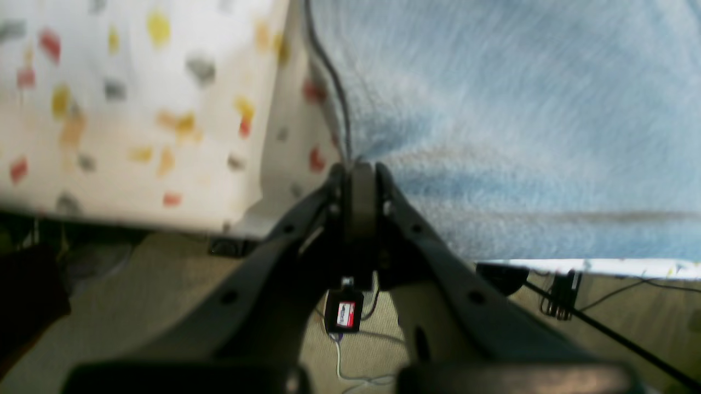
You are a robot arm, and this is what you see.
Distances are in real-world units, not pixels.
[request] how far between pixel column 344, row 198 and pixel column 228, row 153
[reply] 8.6cm
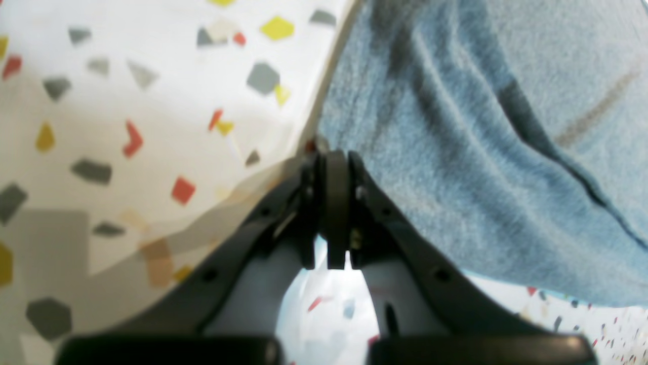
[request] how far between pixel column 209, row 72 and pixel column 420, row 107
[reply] 9.8cm
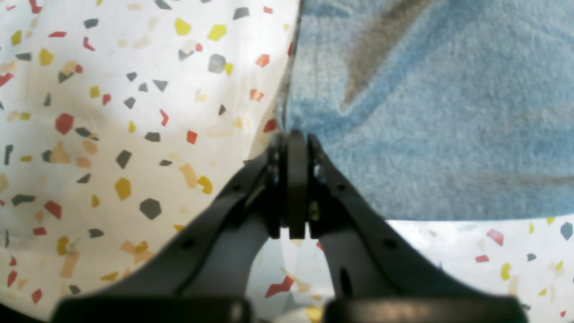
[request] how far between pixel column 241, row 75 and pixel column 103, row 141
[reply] 10.7cm
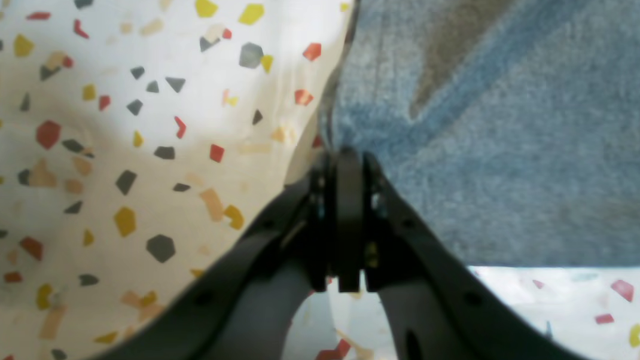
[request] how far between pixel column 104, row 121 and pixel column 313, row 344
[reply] 16.0cm
